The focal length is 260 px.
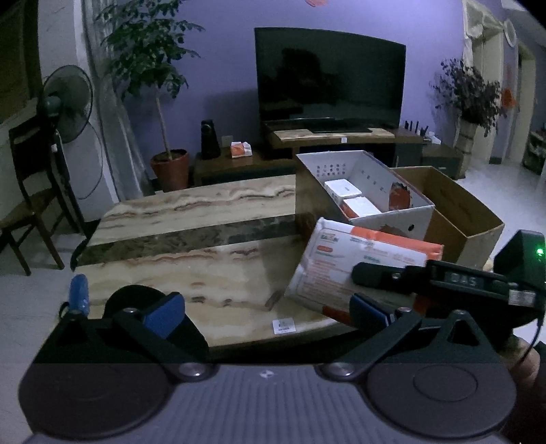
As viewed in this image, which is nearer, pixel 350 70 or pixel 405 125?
pixel 350 70

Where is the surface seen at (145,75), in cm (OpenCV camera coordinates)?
(-69.5, -91.9, 110.6)

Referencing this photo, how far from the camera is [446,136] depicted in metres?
2.022

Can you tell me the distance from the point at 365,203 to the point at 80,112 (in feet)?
4.864

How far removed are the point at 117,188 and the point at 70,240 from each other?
23.47 inches

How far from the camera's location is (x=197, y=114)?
165.2 centimetres

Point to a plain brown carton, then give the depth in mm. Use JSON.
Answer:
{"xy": [478, 222], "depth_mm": 608}

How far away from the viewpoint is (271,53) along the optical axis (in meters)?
1.257

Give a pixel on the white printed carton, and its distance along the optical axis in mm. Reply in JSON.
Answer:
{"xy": [392, 219], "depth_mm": 440}

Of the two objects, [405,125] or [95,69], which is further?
[405,125]

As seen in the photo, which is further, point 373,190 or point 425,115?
point 425,115

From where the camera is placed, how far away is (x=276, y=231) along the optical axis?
0.772m

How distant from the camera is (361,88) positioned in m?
1.501

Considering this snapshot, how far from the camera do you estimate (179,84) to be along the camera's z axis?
45.61 inches

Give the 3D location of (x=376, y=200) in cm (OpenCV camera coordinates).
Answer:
(28.3, -9.7, 61.5)

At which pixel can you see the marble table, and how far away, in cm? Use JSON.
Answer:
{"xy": [191, 246], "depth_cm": 73.7}

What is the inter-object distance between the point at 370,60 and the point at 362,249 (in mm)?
1792

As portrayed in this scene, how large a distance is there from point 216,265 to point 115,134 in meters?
1.276

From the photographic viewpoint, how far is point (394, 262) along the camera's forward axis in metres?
0.199

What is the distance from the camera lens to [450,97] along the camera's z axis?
175.5 cm
